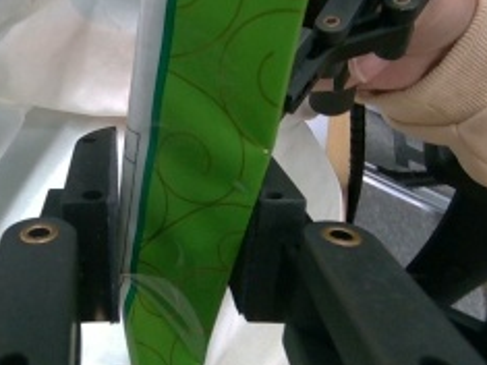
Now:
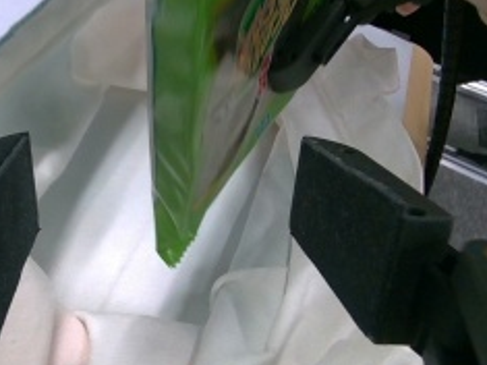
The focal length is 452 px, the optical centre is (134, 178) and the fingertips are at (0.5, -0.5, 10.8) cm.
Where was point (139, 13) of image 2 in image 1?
[64, 31]
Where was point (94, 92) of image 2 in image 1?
[14, 113]
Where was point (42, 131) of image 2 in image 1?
out of view
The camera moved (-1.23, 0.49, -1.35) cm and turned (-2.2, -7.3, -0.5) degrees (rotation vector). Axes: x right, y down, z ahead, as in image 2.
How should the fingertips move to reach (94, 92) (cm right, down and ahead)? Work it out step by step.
Match in image 1: (14, 113)
Lens distortion: small
Corrected for the turn = (14, 113) rotated by (2.2, 7.3, 0.5) degrees = (74, 96)
Parallax in x = 74 - 94 = -20 px
Pixels from centre = 74 - 134 = -60 px
Depth = (focal length * move right - pixels from centre * move ahead) / parallax = (452 * (-1.23) - (-60) * (-1.35)) / (-20) = (-555.96 - 81) / (-20) = -636.96 / (-20) = 31.8 cm
Right of the camera = (x - centre x) * depth / focal length = (94 - 134) * 31.8 / 452 = -2.8 cm
Down from the camera = (y - centre y) * depth / focal length = (92 - 178) * 31.8 / 452 = -6.1 cm
Offset = (right, down, depth) - fingertips = (-2.8, -6.1, 31.8) - (0.5, -0.5, 10.8) = (-3.3, -5.6, 21.0) cm
Between the fingers? no
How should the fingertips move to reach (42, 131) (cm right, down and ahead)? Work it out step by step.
Match in image 1: out of view, so can't triangulate
Depth: about 24.2 cm
Right of the camera = (x - centre x) * depth / focal length = (42 - 134) * 24.2 / 452 = -4.9 cm
Down from the camera = (y - centre y) * depth / focal length = (131 - 178) * 24.2 / 452 = -2.5 cm
Offset = (right, down, depth) - fingertips = (-4.9, -2.5, 24.2) - (0.5, -0.5, 10.8) = (-5.4, -2.0, 13.4) cm
Between the fingers? no
